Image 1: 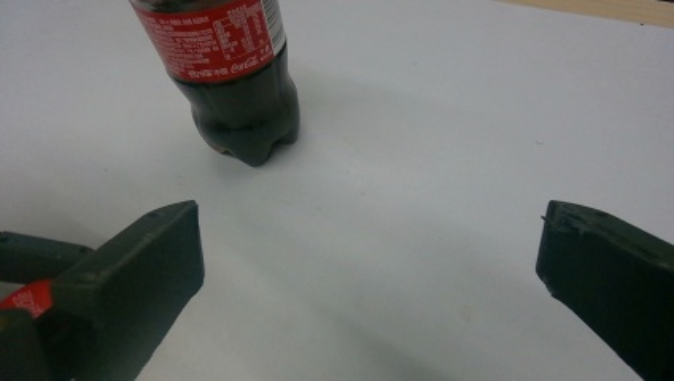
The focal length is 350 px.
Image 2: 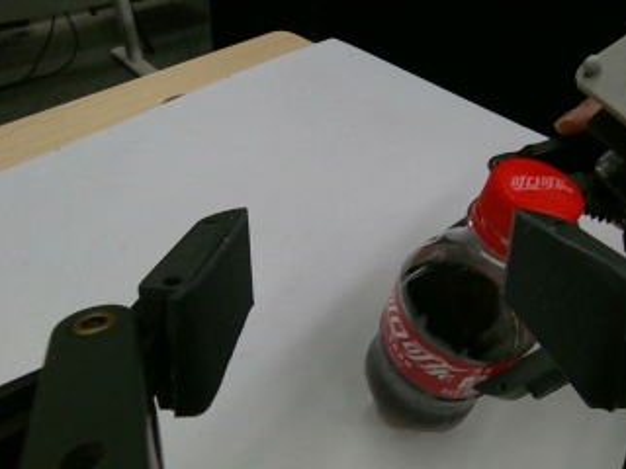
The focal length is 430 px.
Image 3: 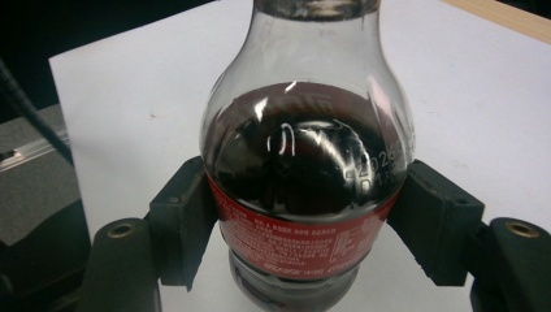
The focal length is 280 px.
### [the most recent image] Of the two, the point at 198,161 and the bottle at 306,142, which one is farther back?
point at 198,161

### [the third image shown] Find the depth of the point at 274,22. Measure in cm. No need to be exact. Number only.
7

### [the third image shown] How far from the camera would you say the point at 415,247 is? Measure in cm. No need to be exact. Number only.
9

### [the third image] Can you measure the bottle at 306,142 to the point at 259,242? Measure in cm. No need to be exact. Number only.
3

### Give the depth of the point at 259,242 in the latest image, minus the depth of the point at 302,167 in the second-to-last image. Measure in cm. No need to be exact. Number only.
-32

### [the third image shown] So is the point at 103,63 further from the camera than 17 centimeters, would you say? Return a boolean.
True

